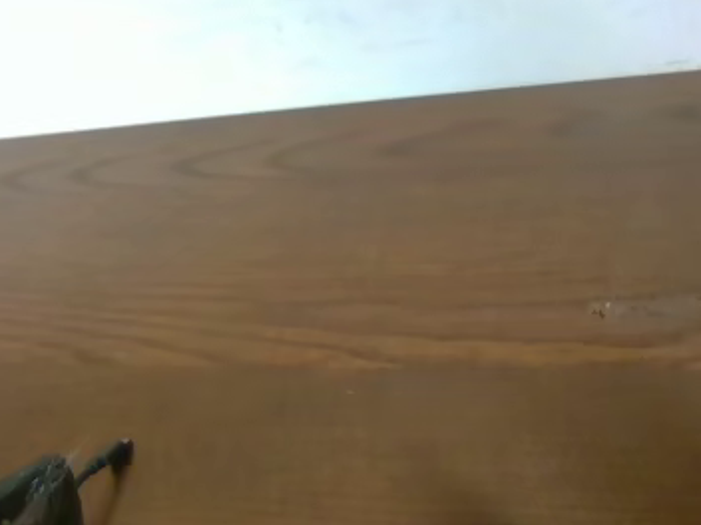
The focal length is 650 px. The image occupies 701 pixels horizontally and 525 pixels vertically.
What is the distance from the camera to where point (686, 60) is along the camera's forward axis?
53.9 centimetres

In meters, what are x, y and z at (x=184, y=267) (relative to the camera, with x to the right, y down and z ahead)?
(-0.113, 0.004, 0.451)

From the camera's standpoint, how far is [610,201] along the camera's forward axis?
1.326 ft

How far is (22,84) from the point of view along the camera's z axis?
28.17 inches

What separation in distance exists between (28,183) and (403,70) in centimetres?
36.5

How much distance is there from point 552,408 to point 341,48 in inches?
16.70

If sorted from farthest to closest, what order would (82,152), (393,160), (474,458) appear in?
1. (82,152)
2. (393,160)
3. (474,458)

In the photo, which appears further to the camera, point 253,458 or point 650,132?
point 650,132

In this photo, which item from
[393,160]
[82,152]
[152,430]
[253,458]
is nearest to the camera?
[253,458]

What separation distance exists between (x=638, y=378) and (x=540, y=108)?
11.63 inches

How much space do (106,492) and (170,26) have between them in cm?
46.9

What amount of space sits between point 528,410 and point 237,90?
0.479 meters

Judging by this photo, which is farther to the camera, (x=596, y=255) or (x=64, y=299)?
(x=64, y=299)

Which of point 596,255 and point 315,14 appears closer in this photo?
point 596,255

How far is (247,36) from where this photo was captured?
0.621 meters

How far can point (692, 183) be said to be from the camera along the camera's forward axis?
40.1 cm

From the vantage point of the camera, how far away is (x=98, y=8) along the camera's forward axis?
25.20 inches

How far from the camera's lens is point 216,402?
13.42 inches

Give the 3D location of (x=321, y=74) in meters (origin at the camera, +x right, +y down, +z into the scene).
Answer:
(-0.026, -0.180, 0.627)

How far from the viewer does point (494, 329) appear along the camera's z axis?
1.111 ft

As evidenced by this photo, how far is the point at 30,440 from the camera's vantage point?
0.348 metres

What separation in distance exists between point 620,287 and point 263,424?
0.202 m

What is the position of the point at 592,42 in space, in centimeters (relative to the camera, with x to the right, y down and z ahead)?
(20.9, -18.9, 54.8)
